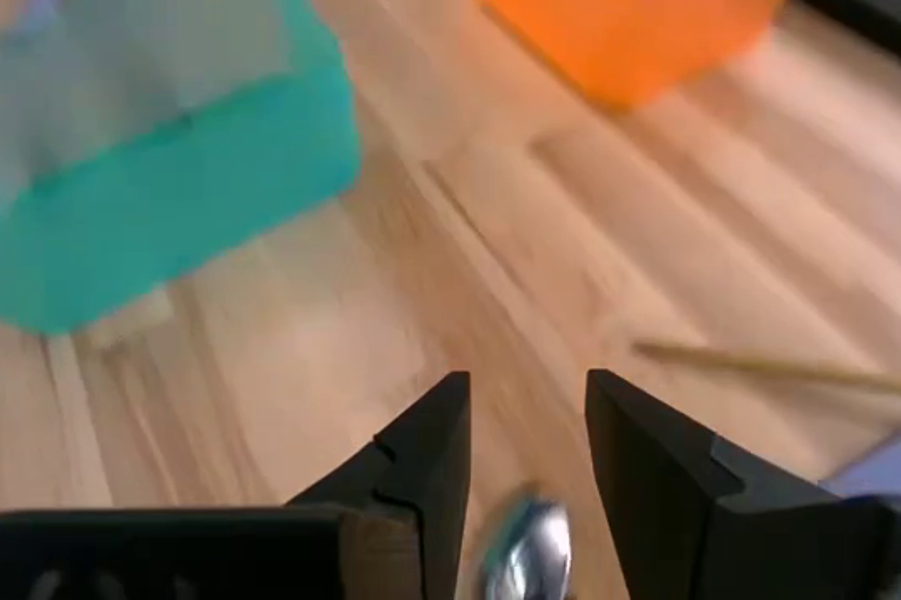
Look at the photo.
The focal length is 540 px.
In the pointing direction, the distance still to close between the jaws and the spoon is 1.8 inches.
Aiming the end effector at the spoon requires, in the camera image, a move down.
